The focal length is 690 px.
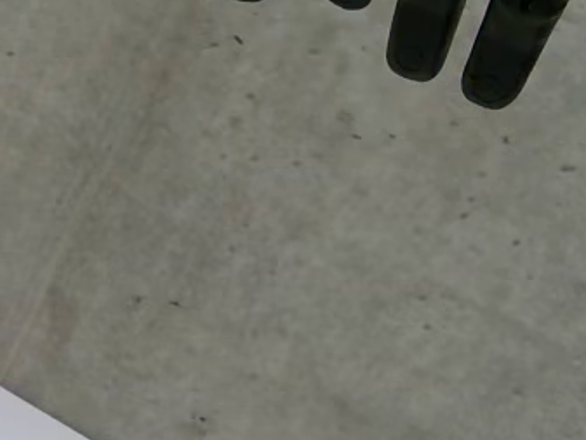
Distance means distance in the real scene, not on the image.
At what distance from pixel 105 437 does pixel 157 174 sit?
272 millimetres

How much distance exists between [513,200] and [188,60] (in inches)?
12.96

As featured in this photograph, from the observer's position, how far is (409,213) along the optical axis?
646mm

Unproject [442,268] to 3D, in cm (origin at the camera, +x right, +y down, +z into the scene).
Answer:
(13.5, 4.5, 64.4)

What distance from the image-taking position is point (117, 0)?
671 millimetres

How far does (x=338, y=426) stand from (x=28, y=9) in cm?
51.7

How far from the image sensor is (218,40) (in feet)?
2.173

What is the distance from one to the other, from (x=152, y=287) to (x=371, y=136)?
25.6 cm

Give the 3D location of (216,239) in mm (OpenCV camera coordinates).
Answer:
(-75, 19, 663)

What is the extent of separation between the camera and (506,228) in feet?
2.095

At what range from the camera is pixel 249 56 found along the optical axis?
25.97 inches

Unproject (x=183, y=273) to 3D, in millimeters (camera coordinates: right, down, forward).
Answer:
(-109, 53, 667)

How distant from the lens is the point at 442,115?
644 millimetres

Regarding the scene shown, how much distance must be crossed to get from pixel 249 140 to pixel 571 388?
36.9cm

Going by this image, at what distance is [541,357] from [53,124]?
1.695 ft

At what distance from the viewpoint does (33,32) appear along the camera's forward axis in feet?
2.229

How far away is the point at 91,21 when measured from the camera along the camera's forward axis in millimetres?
674

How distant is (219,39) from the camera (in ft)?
2.172
